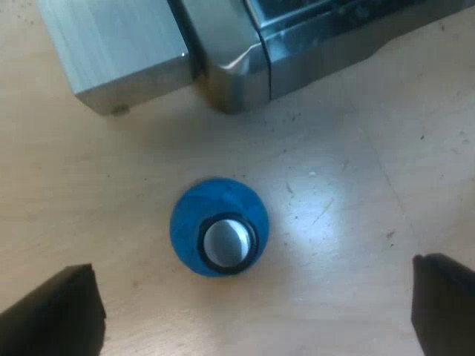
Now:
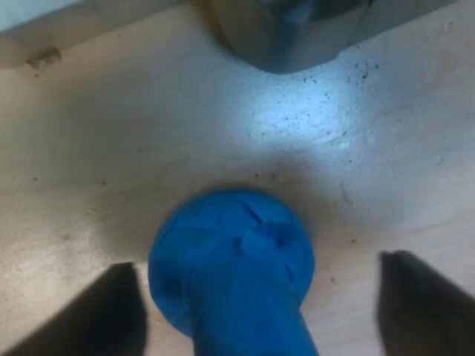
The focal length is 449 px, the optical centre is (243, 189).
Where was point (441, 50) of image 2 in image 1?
[335, 105]
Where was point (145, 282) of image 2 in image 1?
[168, 241]
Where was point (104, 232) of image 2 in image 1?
[145, 208]
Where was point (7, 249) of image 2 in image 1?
[90, 218]
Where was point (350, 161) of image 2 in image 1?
[289, 167]
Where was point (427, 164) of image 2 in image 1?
[336, 170]
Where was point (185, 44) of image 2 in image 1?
[194, 104]
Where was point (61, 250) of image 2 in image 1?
[120, 219]
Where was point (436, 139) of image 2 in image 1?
[339, 155]
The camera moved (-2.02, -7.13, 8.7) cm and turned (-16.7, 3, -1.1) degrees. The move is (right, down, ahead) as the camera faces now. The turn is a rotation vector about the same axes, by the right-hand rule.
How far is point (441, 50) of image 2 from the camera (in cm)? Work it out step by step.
Same point in image 1: (335, 105)
Lens distortion: small
Without the rotation = (335, 105) rotated by (16.7, -3, 1.1) degrees = (322, -39)
Disparity in x = 322 − 441 = -119 px
Pixels from centre = 322 − 243 = 79 px
Depth = (focal length × move right − pixels from centre × move ahead) / disparity = (449 × (-2.02) − 79 × 8.7) / (-119) = (-906.98 − 687.3) / (-119) = -1594.28 / (-119) = 13.4 cm
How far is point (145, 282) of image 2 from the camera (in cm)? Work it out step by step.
Same point in image 1: (168, 241)
Lens distortion: small
Without the rotation = (168, 241) rotated by (16.7, -3, 1.1) degrees = (143, 107)
Disparity in y = 107 − 282 = -175 px
Pixels from centre = 107 − 189 = -82 px
Depth = (focal length × move down − pixels from centre × move ahead) / disparity = (449 × (-7.13) − (-82) × 8.7) / (-175) = (-3201.37 − (-713.4)) / (-175) = -2487.97 / (-175) = 14.2 cm
